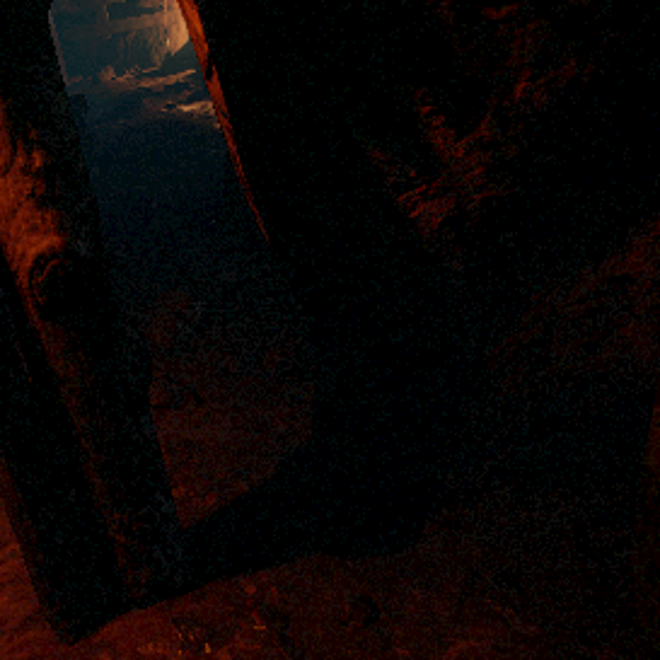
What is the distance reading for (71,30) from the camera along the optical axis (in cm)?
1447

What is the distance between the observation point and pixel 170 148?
8.86 meters

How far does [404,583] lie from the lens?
114 inches

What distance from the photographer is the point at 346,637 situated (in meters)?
2.67

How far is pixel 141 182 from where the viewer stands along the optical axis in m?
7.75

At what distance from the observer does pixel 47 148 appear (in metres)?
1.90

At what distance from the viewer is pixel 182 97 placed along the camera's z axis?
11796 millimetres

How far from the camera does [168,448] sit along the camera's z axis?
364 cm

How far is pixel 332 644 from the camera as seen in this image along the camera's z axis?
2.64 meters
